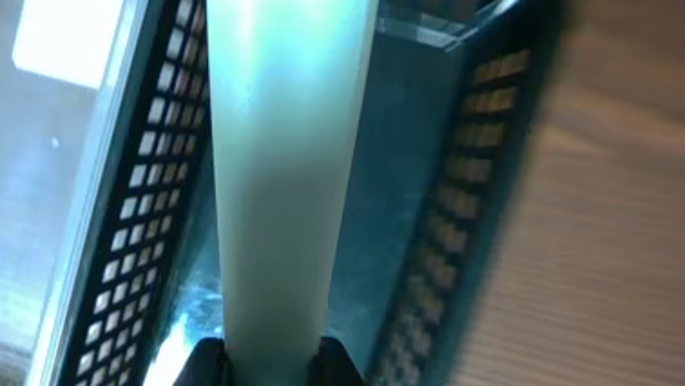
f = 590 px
**Question:** In this image, is the spot at (319, 221) over 4 centimetres away from the camera? Yes or no?
**Answer:** Yes.

**Question:** From where this photo was taken, how far away is the spot at (336, 44), in cm? A rough figure will do. Write numbers in words.
**Answer:** Eight centimetres.

**Question:** The spot at (490, 176) or the spot at (388, 49), farther from camera?
**Answer:** The spot at (388, 49).

**Question:** How far is the spot at (109, 185) from me, looking through this camera, in cm? A rough figure will do. Write numbers in words.
**Answer:** Eighteen centimetres.

**Question:** distance from camera to the spot at (629, 348), in cm? A rough figure will do. Write numbers in words.
**Answer:** Twenty-seven centimetres.

